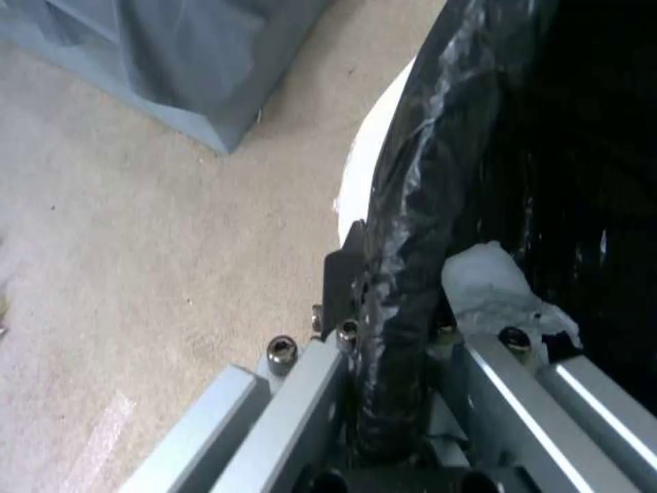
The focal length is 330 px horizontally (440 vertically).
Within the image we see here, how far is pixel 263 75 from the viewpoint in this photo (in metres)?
0.596

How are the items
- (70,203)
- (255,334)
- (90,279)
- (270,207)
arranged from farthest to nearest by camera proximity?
(70,203) → (90,279) → (270,207) → (255,334)

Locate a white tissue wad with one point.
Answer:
(493, 287)

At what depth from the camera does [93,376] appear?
0.532m

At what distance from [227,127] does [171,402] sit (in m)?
0.339

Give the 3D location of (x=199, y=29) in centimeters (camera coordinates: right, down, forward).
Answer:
(-15.8, -20.2, 40.5)

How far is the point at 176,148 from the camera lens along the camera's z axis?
26.18 inches

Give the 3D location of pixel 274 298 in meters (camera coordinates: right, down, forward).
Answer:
(-0.078, 0.053, 0.481)

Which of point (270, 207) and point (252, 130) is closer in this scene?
point (270, 207)

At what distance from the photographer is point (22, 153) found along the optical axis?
845 mm

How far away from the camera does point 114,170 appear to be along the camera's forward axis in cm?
70.3

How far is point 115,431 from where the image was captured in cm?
48.4

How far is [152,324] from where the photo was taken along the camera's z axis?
0.531m

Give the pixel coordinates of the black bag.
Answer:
(410,199)

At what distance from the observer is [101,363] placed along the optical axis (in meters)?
0.537

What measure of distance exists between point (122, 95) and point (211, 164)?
0.978 feet

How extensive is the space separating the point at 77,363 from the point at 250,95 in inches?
17.53

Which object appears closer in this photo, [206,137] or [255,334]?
[255,334]

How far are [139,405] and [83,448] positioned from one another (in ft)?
0.329
